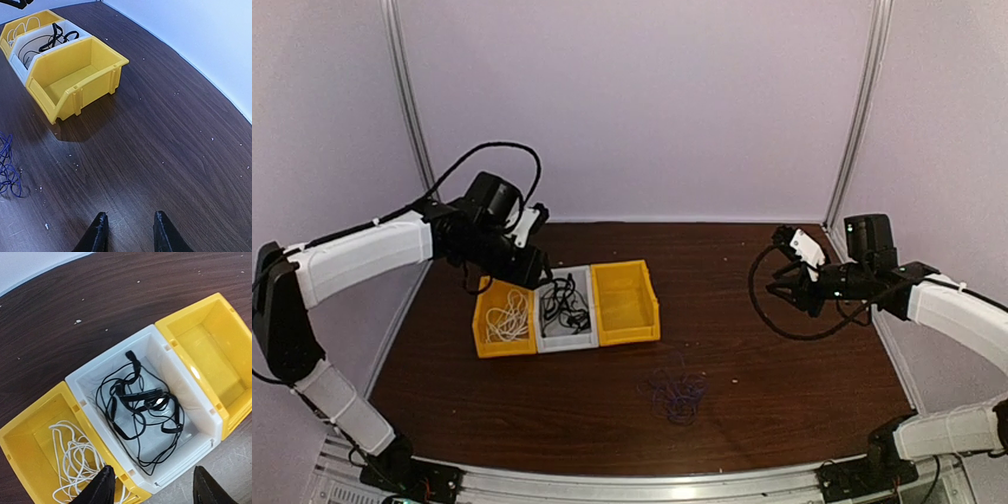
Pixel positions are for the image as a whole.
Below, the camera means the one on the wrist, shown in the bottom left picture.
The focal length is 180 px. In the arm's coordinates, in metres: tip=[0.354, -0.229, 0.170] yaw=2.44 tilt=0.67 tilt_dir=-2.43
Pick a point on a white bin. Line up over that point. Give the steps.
White bin: at (189, 401)
Spot straight below the gripper: (140, 445)
Gap right in the picture ≈ 0.059 m
Gap up in the picture ≈ 0.059 m
Picture right, in the arm's axes = (cos(yaw), sin(yaw)) = (cos(2.44), sin(2.44)) = (-0.764, 0.645)
Picture up, in the arm's axes = (-sin(yaw), cos(yaw)) = (-0.645, -0.764)
Move = gap right * picture right + gap up * picture up = 0.059 * (-0.764, 0.645) + 0.059 * (-0.645, -0.764) = (-0.083, -0.007) m
Target = tip + move = (0.354, -0.229) + (-0.083, -0.007) = (0.271, -0.236) m
Length of the move = sqrt((-0.083)^2 + (-0.007)^2) = 0.083 m
Already lined up (within 0.02 m)? 0.083 >= 0.02, so no
